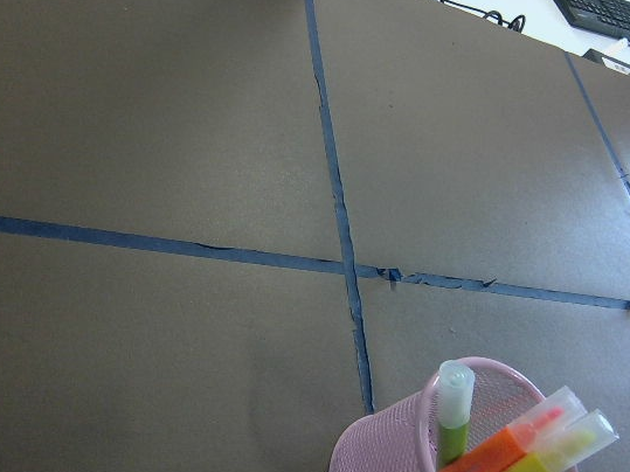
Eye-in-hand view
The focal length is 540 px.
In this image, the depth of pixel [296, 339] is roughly 34.5 cm.
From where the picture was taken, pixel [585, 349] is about 45.5 cm away.
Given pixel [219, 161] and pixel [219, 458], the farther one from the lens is pixel [219, 161].
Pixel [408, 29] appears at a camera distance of 60.4 cm.
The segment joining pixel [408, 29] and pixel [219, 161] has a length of 32.3 cm.
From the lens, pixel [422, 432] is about 23.2 cm away.
